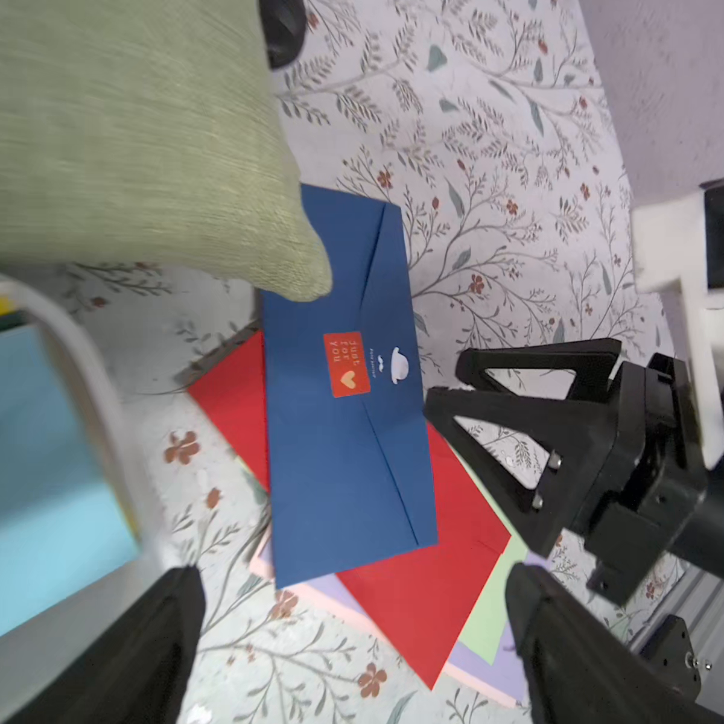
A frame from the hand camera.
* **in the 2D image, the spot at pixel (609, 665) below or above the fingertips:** below
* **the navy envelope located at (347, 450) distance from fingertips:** 0.15 m
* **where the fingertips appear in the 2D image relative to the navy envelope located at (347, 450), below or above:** below
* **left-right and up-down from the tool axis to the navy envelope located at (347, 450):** 0.01 m left, 0.07 m down
